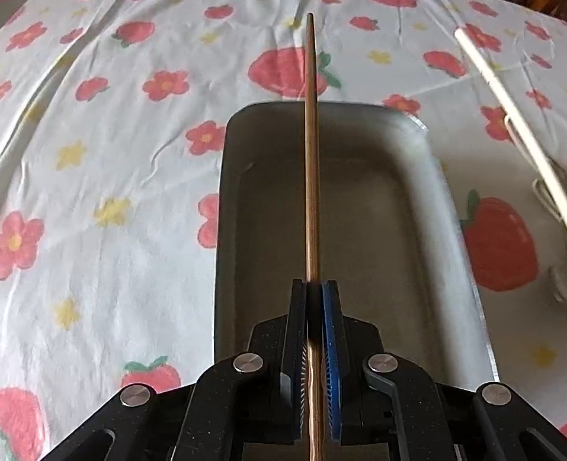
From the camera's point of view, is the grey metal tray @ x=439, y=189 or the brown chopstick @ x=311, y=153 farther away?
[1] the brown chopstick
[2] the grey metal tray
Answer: [2] the grey metal tray
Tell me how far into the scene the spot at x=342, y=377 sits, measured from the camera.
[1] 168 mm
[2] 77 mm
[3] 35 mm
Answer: [2] 77 mm
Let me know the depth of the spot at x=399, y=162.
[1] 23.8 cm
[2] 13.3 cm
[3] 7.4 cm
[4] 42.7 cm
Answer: [1] 23.8 cm
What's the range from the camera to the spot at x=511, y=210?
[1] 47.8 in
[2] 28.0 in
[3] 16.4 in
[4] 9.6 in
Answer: [4] 9.6 in
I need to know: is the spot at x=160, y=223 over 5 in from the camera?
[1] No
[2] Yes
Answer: [2] Yes
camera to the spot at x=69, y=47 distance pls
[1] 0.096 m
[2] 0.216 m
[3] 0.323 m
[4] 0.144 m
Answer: [3] 0.323 m
